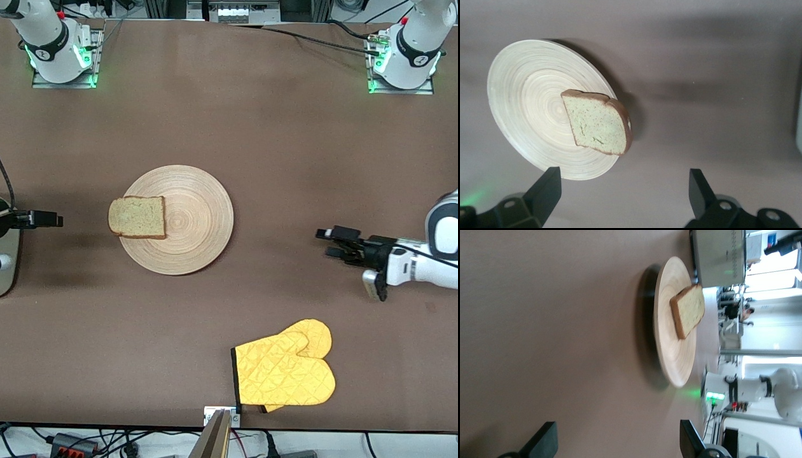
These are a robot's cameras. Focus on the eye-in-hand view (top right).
The plate at (527, 105) is on the left or the right of the end effector? Answer: Left
How far is it, along the gripper's heading, from the fingertips to the plate at (527, 105) in meters? Answer: Roughly 0.308 m
